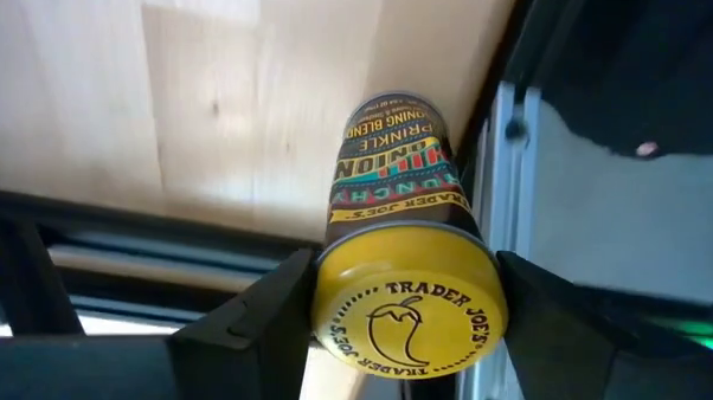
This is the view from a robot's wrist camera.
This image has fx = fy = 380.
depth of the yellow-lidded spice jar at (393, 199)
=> 103 mm
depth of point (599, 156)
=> 187 mm
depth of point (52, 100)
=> 176 mm
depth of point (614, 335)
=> 60 mm
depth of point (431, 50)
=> 161 mm
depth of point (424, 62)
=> 164 mm
